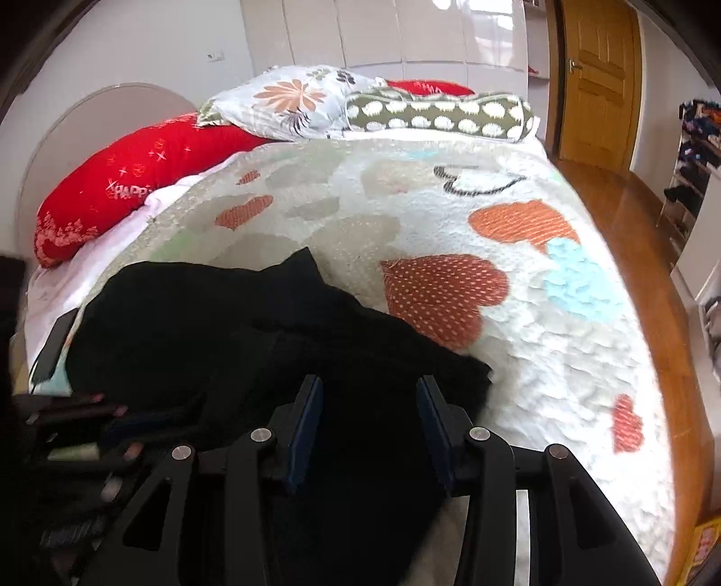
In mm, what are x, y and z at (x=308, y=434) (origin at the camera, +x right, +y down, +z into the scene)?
(-20, 42, 87)

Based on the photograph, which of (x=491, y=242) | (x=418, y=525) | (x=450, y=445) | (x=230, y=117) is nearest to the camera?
(x=450, y=445)

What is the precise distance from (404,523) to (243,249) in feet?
0.923

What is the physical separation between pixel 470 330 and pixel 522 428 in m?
0.069

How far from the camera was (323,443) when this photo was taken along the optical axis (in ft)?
0.384

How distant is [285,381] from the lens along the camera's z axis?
0.450 ft

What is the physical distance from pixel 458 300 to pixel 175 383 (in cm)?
20.2

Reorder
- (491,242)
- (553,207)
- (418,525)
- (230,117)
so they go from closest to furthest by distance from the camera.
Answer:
(418,525), (491,242), (553,207), (230,117)

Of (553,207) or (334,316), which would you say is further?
(553,207)

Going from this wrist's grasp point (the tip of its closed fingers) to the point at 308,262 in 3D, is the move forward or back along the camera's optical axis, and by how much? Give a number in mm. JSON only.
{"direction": "forward", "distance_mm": 65}

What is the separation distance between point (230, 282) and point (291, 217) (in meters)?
0.136

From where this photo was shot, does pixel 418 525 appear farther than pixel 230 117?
No

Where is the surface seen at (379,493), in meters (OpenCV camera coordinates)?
(0.005, 0.082, 0.105)

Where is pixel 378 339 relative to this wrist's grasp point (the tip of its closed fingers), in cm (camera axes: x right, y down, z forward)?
(0.5, -2.1, 2.2)

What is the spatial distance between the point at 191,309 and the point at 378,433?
164 millimetres

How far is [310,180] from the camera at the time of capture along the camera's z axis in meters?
0.368

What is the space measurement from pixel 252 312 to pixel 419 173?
11.04 inches

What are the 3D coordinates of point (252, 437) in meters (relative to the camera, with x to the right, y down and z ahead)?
(-0.035, 0.039, 0.073)

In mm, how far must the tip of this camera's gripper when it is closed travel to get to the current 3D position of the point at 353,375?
10

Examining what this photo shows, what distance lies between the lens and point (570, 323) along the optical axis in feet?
0.518

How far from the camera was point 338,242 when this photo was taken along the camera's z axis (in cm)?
24.5

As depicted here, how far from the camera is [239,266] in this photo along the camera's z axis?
253 mm

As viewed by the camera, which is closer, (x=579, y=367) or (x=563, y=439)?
(x=563, y=439)

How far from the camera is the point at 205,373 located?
0.152m

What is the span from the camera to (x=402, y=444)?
120 mm

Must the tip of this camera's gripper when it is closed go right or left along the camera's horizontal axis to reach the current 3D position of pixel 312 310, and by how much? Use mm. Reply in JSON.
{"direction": "left", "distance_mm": 34}

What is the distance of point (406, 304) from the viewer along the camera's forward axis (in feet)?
0.613
